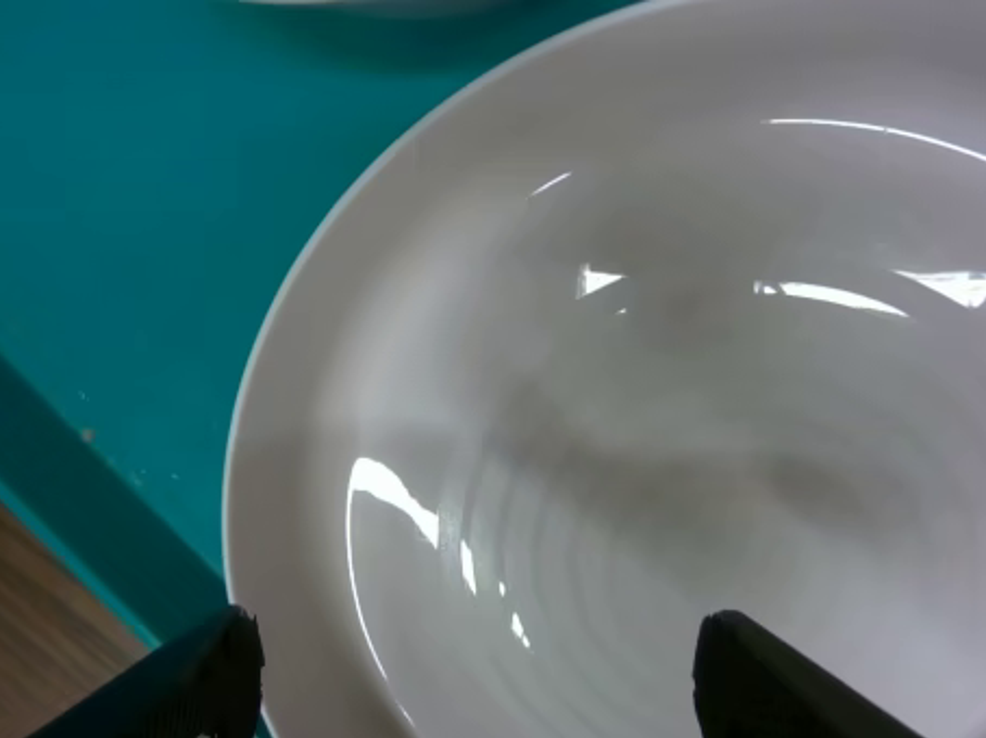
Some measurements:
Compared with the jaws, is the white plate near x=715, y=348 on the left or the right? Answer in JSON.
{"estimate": "right"}
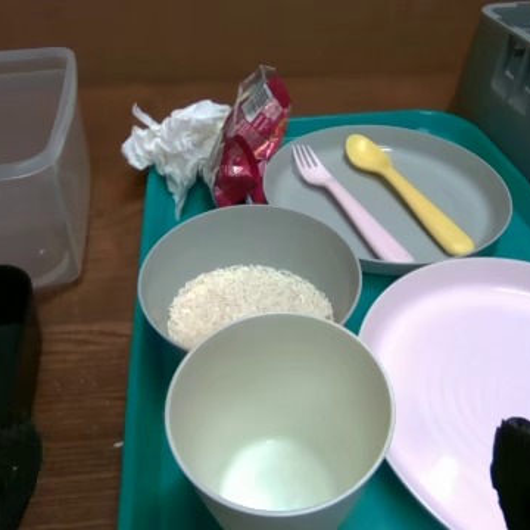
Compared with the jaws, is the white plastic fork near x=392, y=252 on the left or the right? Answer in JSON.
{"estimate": "right"}
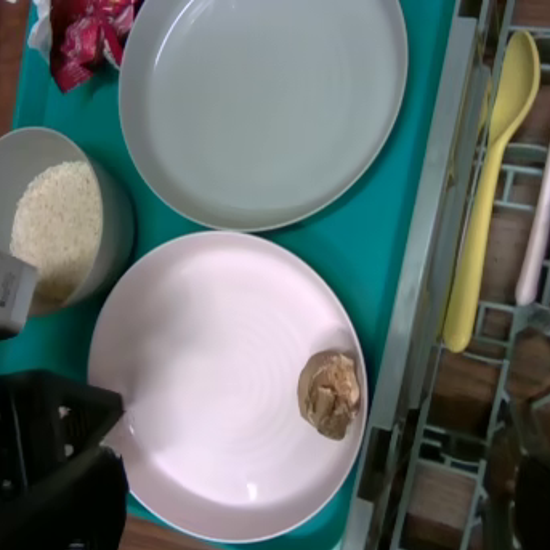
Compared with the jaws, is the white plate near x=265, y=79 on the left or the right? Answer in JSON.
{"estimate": "left"}
